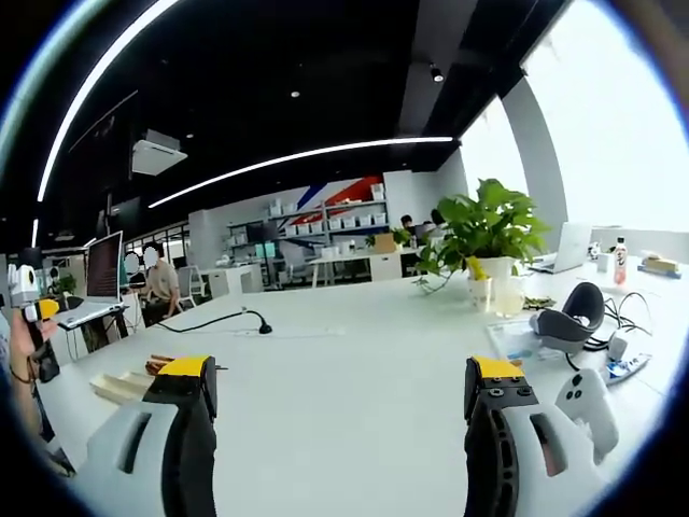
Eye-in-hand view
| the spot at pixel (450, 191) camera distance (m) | 4.47 |
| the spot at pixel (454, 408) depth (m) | 0.21 |
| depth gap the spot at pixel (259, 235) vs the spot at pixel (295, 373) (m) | 3.69 |
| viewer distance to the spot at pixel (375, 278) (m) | 2.95 |
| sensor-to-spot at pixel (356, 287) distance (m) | 1.06 |
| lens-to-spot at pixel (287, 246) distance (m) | 5.42 |
